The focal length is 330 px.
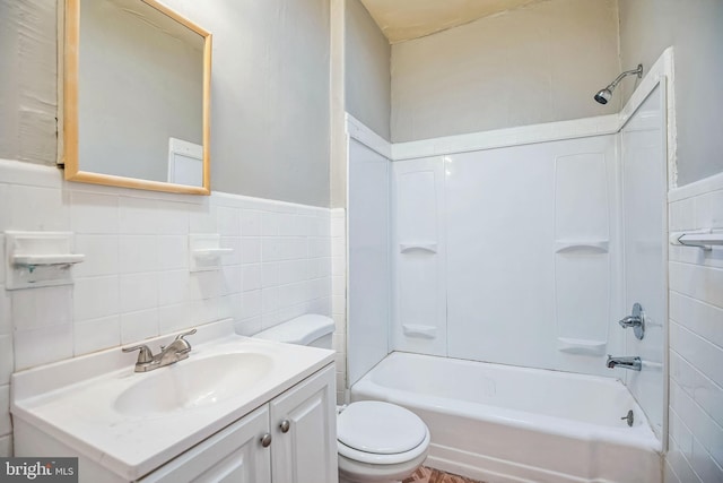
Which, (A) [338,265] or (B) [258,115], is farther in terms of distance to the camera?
(A) [338,265]

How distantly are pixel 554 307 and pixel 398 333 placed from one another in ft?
3.57

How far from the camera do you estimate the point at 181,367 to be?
0.96m

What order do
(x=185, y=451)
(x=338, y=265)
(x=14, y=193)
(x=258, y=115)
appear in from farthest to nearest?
1. (x=338, y=265)
2. (x=258, y=115)
3. (x=14, y=193)
4. (x=185, y=451)

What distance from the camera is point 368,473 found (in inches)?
48.6

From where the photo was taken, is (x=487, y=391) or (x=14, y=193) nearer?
(x=14, y=193)

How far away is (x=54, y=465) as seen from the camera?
2.06ft

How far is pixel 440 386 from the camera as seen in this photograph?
228 cm

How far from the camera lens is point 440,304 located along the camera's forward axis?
241 centimetres

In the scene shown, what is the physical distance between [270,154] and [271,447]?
3.81 feet

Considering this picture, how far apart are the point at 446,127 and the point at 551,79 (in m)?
0.70

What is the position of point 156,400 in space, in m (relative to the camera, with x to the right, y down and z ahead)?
(-0.56, 0.43, 0.89)

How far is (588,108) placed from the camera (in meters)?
2.03

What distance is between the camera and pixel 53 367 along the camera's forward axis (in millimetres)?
770

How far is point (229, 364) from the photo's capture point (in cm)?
106

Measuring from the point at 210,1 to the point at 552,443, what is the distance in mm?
2351

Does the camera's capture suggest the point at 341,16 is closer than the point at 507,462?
No

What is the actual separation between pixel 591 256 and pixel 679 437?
1.08m

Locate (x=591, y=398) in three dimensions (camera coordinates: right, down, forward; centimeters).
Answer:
(137, 93, 193)

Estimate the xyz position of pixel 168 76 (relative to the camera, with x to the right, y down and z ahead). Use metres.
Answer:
(-0.64, -0.55, 1.08)

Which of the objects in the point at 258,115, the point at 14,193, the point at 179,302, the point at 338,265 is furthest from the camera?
the point at 338,265

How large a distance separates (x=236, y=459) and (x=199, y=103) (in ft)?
3.63

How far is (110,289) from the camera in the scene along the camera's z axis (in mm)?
898
